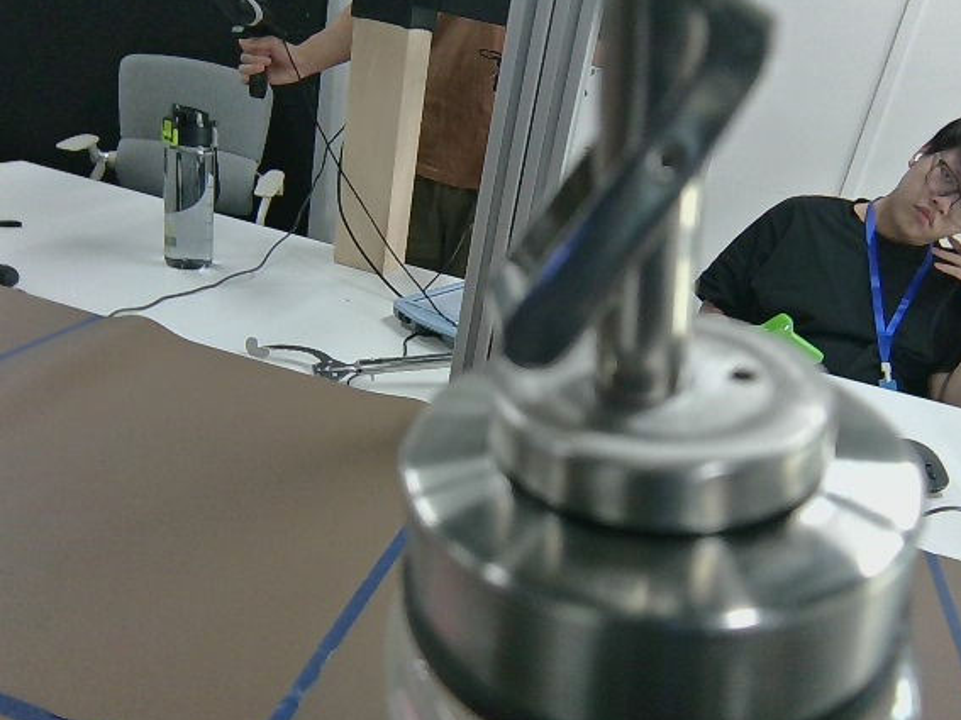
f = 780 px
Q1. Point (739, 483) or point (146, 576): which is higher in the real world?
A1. Point (739, 483)

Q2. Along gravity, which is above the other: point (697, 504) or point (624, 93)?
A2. Point (624, 93)

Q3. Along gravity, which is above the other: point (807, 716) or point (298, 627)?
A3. Point (807, 716)

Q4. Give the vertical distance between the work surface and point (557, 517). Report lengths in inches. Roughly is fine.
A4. Approx. 10 inches

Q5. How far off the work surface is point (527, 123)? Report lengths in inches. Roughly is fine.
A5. Approx. 11 inches

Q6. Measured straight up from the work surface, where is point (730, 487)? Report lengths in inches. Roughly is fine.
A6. Approx. 11 inches

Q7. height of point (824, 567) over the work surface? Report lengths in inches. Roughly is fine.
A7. Approx. 10 inches

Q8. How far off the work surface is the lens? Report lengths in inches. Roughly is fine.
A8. Approx. 13 inches

